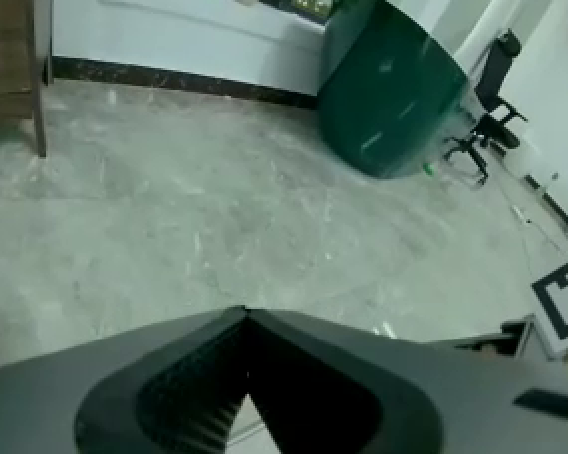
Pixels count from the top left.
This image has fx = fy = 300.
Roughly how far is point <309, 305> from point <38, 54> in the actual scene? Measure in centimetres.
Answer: 93.2 centimetres
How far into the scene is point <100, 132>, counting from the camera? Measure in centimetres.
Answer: 81.6 centimetres
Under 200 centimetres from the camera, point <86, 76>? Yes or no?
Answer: yes
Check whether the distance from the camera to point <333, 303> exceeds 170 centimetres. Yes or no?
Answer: no
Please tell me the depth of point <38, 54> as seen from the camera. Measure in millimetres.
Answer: 487 millimetres
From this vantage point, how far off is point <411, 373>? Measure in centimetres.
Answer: 7.6 centimetres
